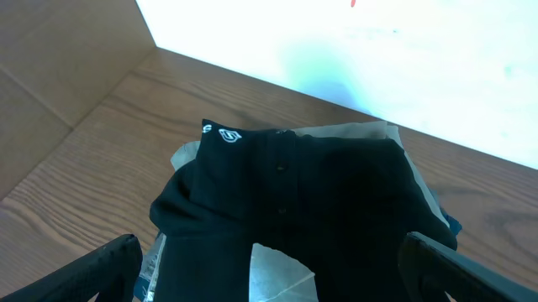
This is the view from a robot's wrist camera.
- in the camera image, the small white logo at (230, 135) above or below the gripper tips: above
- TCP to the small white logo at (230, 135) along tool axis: 17 centimetres
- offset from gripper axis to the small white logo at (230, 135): left: 4 centimetres; down: 3 centimetres
